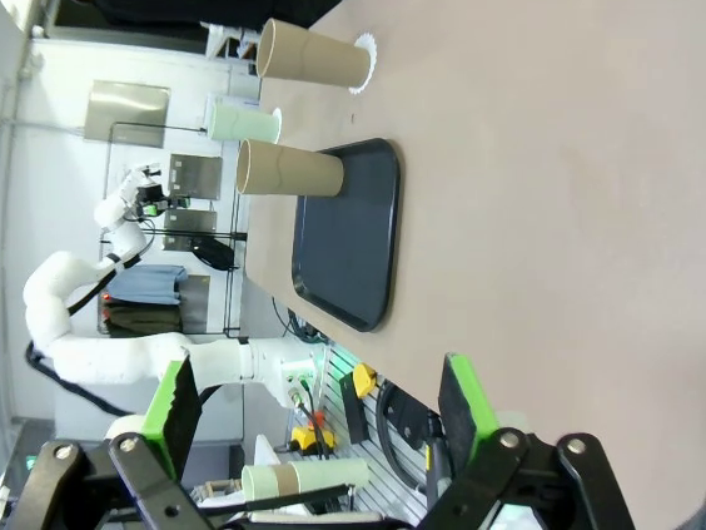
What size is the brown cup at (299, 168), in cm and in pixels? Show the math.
True span: about 16.9 cm
Edge pixels: (237, 166), (343, 170)
Span in pixels = sqrt((343 - 237)^2 + (170 - 166)^2) = 106 px
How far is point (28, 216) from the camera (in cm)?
376.9
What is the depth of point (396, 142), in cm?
57.5
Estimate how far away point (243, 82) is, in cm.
442.9
